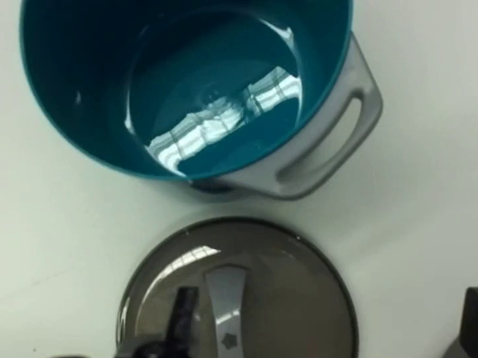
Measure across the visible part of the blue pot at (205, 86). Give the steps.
Actual span ≈ 11.4 cm
Edge pixels: (36, 100), (383, 100)
Span in the image = 383 − 36 = 347 px
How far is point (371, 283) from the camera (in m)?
0.225
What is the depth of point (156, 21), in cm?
24.0
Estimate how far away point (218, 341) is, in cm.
21.6
